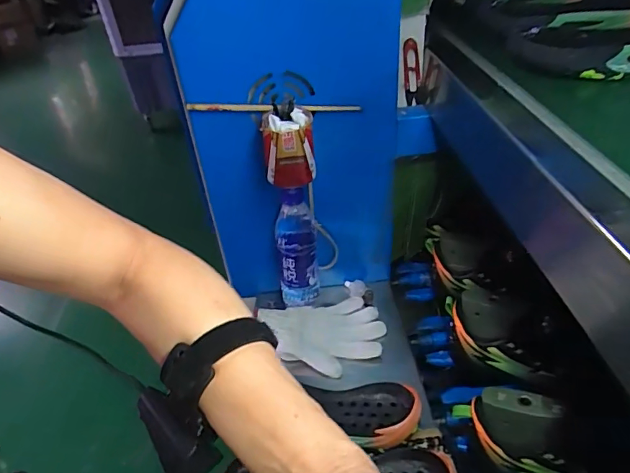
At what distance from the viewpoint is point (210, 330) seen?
30.6 centimetres

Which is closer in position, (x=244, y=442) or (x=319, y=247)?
(x=244, y=442)

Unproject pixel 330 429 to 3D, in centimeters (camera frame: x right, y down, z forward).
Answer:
(0.9, 11.1, 27.0)

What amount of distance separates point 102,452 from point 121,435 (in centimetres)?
6.7

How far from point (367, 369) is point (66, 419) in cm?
107.2

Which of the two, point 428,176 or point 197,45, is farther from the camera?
point 197,45

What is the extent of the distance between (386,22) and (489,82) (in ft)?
0.631

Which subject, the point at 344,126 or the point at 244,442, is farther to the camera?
the point at 344,126

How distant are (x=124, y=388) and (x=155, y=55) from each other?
6.450ft

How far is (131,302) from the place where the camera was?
322 millimetres

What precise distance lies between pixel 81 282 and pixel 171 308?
0.059 m

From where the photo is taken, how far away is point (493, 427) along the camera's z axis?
552mm

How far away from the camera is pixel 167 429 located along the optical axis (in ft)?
1.045

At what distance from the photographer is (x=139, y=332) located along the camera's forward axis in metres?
0.326

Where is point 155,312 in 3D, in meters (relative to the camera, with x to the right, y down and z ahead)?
(-0.108, 0.052, 0.314)

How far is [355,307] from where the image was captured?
0.765m

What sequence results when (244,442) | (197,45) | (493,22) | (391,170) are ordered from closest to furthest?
1. (244,442)
2. (493,22)
3. (391,170)
4. (197,45)

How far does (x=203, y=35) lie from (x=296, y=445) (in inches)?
42.06

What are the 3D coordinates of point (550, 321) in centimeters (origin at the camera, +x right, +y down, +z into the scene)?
(30.2, 10.9, 61.4)

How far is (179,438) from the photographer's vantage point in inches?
12.33

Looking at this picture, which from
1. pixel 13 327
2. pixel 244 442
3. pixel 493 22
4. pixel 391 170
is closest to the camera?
pixel 244 442

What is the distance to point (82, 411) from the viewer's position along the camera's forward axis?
4.384ft

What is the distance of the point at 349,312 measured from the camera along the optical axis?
2.491 ft
